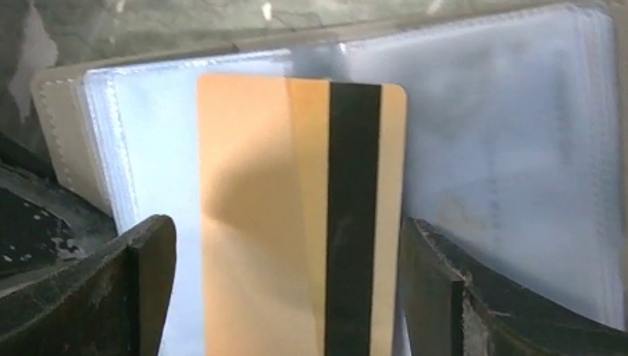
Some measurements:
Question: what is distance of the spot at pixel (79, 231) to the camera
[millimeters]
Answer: 172 mm

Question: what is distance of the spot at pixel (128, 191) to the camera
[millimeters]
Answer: 173 mm

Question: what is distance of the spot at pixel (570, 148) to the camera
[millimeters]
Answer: 135 mm

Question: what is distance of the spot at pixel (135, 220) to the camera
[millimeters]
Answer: 175 mm

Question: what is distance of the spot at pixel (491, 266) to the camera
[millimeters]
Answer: 145 mm

